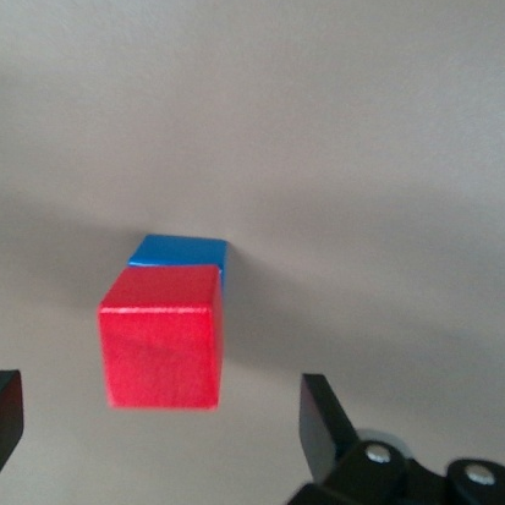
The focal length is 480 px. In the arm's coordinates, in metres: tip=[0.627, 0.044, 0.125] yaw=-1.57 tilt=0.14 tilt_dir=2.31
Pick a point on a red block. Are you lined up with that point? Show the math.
Red block: pixel (162, 353)
Where the gripper would land: (182, 329)
Offset right in the image ≈ -0.009 m
Offset up in the image ≈ -0.012 m
Image right, in the arm's axes = (cos(yaw), sin(yaw)) = (cos(-1.57), sin(-1.57)) = (0.001, -1.000)
Image up, in the arm's axes = (-sin(yaw), cos(yaw)) = (1.000, 0.001)
Move = offset right × image right + offset up × image up = -0.009 × (0.001, -1.000) + (-0.012) × (1.000, 0.001) = (-0.012, 0.009) m
Goal = tip + move = (0.627, 0.044) + (-0.012, 0.009) = (0.615, 0.053) m
Distance to move = √((-0.012)² + 0.009²) = 0.015 m
Lined up (within 0.02 m)? 0.015 < 0.02, so yes
